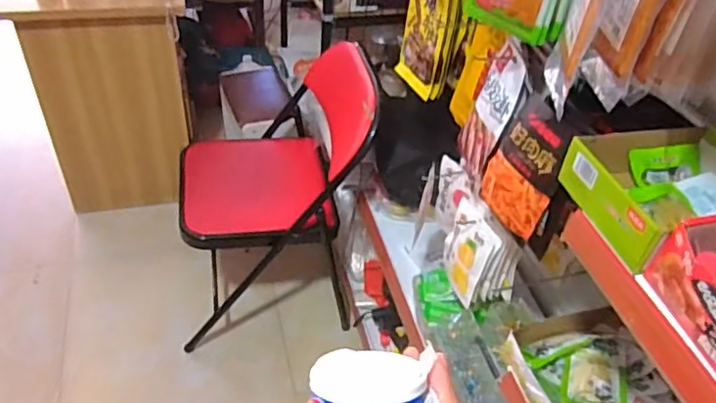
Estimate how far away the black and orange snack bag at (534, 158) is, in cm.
84.7
